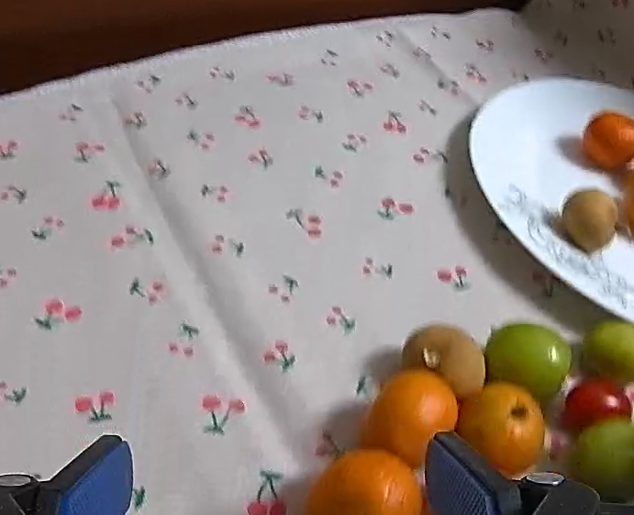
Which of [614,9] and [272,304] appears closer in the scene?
[272,304]

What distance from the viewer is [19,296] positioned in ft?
0.82

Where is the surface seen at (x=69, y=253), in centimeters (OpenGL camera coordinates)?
(-10.1, 0.2, -26.8)

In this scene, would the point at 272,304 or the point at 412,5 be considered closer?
the point at 272,304

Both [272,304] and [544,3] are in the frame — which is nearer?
[272,304]

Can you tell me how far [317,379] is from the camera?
24.2cm

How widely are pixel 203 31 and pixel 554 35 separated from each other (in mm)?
251

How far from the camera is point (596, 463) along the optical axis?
8.18 inches

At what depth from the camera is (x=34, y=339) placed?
0.780 ft

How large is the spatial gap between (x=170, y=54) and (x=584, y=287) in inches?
10.12

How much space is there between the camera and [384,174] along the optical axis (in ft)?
1.08

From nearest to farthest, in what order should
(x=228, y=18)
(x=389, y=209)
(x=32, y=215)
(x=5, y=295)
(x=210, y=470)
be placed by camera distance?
(x=210, y=470), (x=5, y=295), (x=32, y=215), (x=389, y=209), (x=228, y=18)

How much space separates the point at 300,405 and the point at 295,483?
0.100 feet

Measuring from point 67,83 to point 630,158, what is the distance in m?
0.31

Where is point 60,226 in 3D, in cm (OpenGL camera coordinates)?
(-11.0, 1.4, -27.8)

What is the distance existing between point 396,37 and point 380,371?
0.26 m

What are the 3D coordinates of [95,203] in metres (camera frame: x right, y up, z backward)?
(-0.097, 0.024, -0.290)

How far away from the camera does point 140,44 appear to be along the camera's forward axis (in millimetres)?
391

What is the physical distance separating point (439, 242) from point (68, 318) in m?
0.16

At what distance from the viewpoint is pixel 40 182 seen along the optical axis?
29.5cm

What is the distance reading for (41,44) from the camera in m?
0.36

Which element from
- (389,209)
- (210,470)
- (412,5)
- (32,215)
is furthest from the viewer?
(412,5)

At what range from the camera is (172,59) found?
1.224 feet
